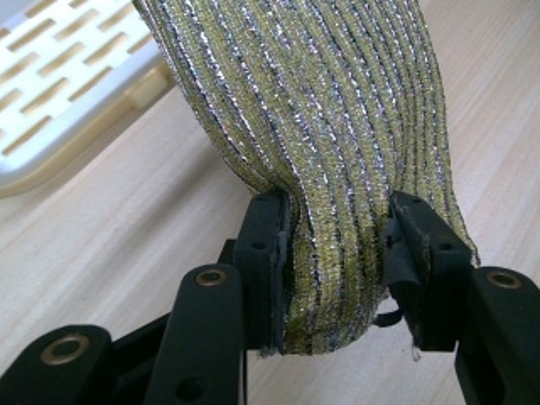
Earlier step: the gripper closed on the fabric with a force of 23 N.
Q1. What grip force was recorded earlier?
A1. The recorded grip force was 23 N.

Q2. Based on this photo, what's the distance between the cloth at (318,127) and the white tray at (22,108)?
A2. 0.132 m.

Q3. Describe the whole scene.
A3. A black two-fingered gripper is pinching a ribbed, glittery yellow-green cloth above a pale wood-grain surface. At the upper left is part of a white slotted rack or tray with a beige base.

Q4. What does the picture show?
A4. A black gripper holds a striped, sparkly cloth over a light wood-grain surface, near a white slotted item.

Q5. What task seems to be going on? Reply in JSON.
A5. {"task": "handling a cloth", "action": "gripping the cloth between two fingers"}

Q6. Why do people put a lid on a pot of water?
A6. A lid traps heat and steam, so the water boils faster.

